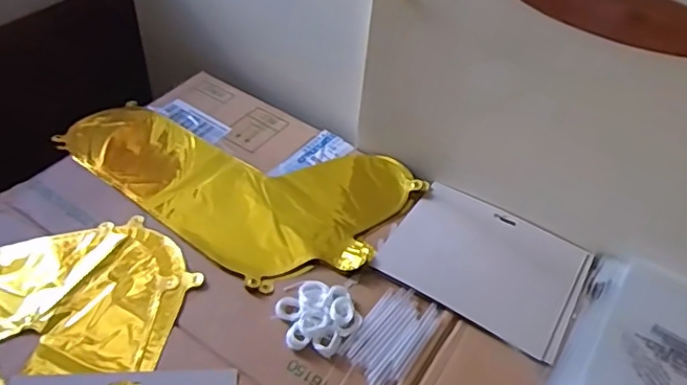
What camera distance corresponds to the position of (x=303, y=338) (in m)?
0.569

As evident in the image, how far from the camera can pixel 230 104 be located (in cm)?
81.1

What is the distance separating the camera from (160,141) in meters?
0.754

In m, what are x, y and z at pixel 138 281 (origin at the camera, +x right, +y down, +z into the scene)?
(-0.205, 0.090, 0.601)

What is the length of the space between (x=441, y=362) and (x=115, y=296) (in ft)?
1.064

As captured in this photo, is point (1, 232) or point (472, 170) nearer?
point (1, 232)

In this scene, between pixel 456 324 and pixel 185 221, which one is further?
pixel 185 221

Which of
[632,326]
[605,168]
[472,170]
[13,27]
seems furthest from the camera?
[13,27]

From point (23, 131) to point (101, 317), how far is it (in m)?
0.608

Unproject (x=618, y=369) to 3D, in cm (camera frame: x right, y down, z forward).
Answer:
(25.8, 16.7, 56.2)

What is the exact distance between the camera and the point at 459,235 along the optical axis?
26.90 inches

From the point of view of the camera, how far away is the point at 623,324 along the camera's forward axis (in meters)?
0.599

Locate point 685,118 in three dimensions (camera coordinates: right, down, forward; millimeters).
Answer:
(347, -75, 609)

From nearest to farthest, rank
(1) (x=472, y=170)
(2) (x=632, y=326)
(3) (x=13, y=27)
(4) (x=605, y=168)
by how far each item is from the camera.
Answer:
(2) (x=632, y=326) < (4) (x=605, y=168) < (1) (x=472, y=170) < (3) (x=13, y=27)

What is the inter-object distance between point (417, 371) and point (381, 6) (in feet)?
1.219

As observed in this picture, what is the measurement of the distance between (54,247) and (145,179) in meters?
0.131

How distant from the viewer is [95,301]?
58.6 cm

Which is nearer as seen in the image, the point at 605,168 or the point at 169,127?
the point at 605,168

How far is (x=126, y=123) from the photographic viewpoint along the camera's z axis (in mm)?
782

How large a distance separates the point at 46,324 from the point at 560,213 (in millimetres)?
550

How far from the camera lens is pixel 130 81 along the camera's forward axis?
1.154 m

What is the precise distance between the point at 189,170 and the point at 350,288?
0.843 feet

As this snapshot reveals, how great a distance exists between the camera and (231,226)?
66.2 centimetres
